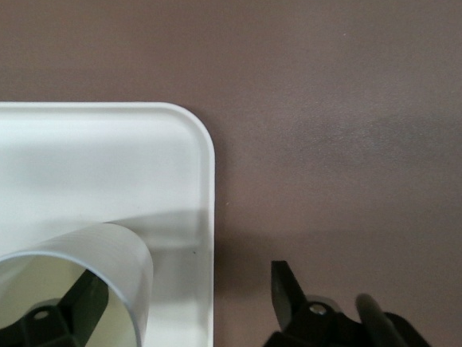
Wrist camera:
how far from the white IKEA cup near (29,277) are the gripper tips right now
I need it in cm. 9.0cm
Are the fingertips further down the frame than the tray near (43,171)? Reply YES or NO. YES
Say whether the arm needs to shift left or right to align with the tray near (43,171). left
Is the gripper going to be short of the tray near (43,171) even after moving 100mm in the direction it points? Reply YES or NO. NO
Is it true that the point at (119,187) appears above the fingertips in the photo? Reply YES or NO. YES
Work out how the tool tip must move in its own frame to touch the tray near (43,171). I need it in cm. left: 9.5cm; up: 4.6cm; forward: 3.9cm
